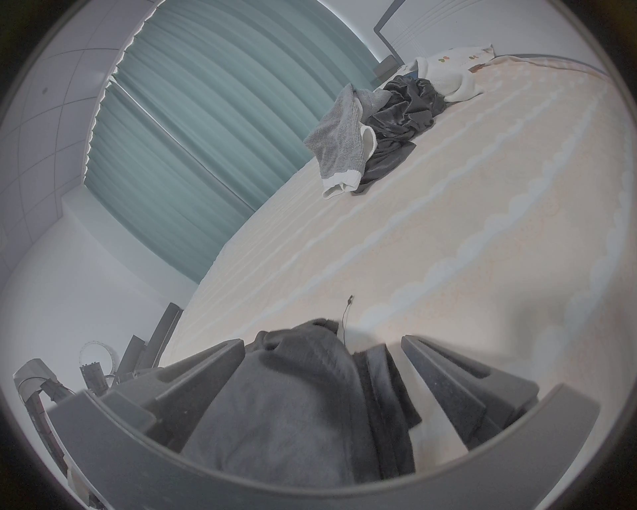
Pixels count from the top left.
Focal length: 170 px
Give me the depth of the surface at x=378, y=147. Close to 240 millimeters.
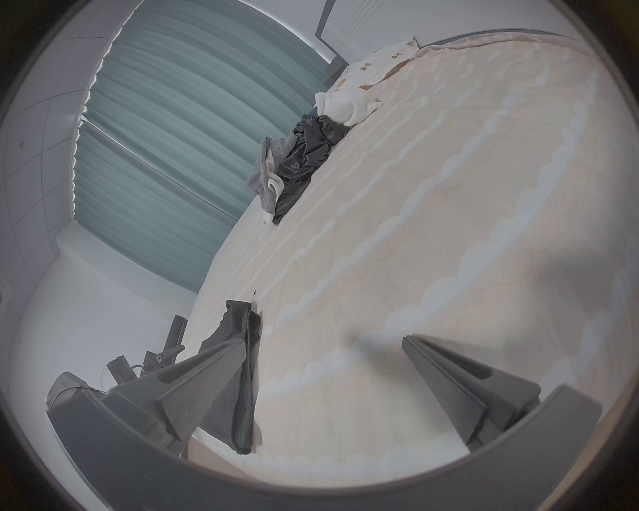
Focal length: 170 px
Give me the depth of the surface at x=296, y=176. Close to 393 millimeters.
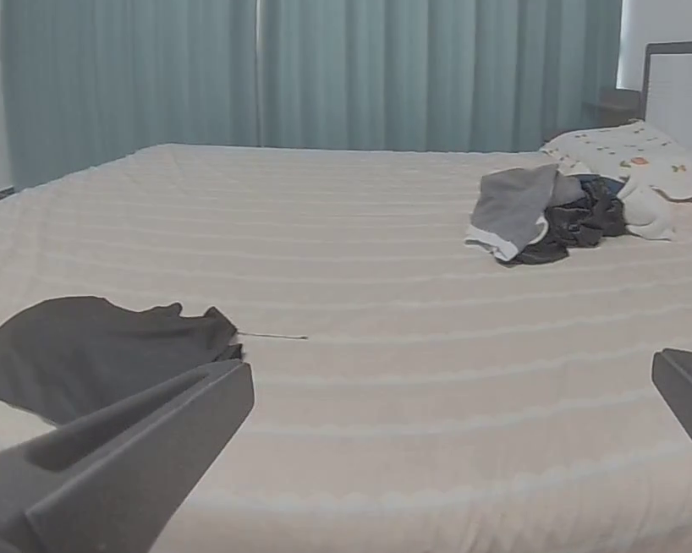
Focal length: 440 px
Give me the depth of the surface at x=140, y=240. Close to 853 millimeters.
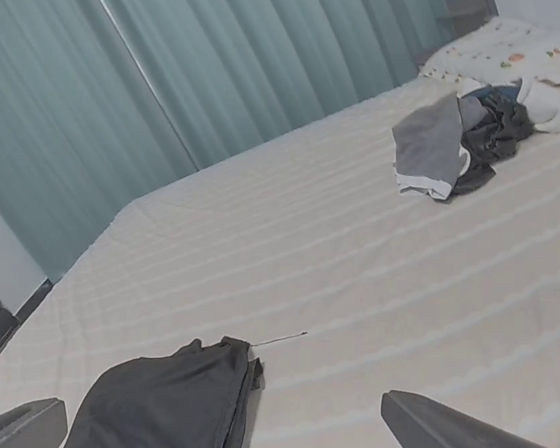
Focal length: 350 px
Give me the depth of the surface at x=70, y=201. Close to 2076 millimeters.
